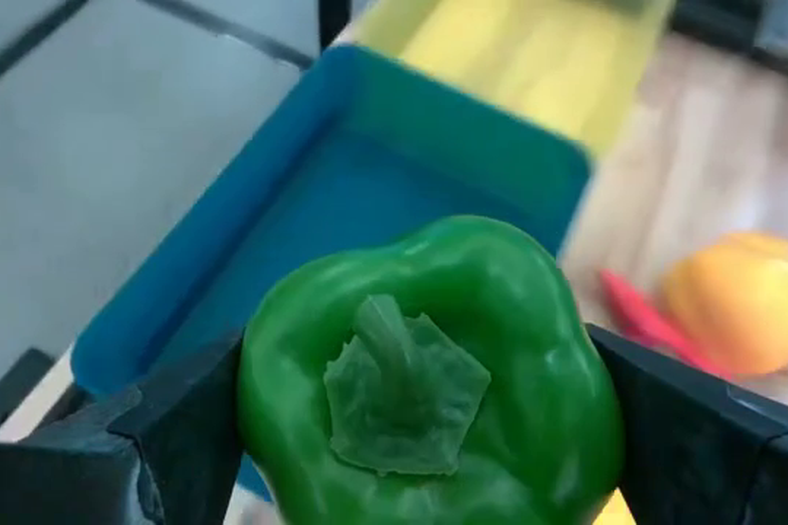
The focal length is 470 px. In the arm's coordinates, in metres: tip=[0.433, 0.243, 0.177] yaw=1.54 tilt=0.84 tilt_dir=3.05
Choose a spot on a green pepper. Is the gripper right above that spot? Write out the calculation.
Green pepper: pixel (431, 394)
Spot straight below the gripper: (417, 349)
Error right in the image ≈ -0.003 m
Error up in the image ≈ -0.016 m
Image right, in the arm's axes = (cos(yaw), sin(yaw)) = (cos(1.54), sin(1.54)) = (0.031, 1.000)
Image up, in the arm's axes = (-sin(yaw), cos(yaw)) = (-1.000, 0.031)
Move = error right × image right + error up × image up = -0.003 × (0.031, 1.000) + (-0.016) × (-1.000, 0.031) = (0.016, -0.003) m
Goal = tip + move = (0.433, 0.243) + (0.016, -0.003) = (0.449, 0.240) m
Length of the move = √(0.016² + (-0.003)²) = 0.016 m
Lined up (within 0.02 m)? 0.016 < 0.02, so yes
